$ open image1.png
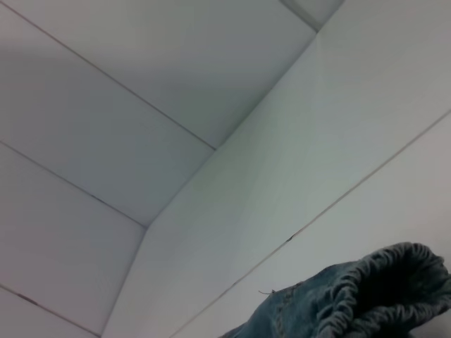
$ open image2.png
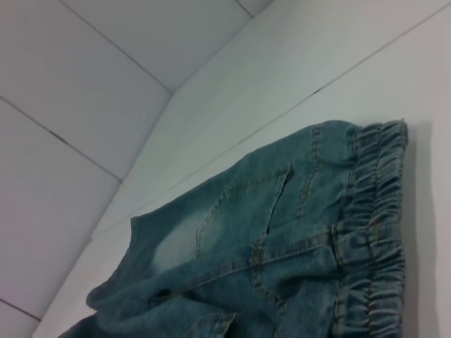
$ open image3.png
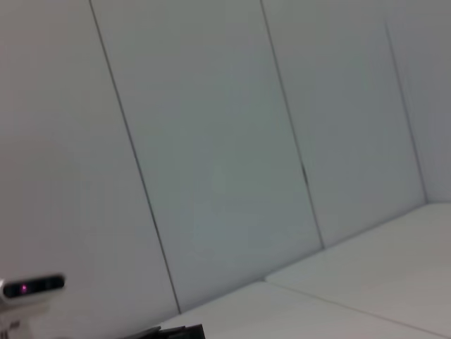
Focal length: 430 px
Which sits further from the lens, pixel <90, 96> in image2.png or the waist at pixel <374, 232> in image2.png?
Pixel <90, 96> in image2.png is the more distant one.
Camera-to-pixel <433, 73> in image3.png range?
I'd say 1.044 m.
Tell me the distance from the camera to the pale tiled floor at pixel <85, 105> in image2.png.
Close to 1.128 m.
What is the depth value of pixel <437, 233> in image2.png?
I'd estimate 0.256 m.
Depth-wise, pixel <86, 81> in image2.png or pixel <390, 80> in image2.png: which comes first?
pixel <390, 80> in image2.png
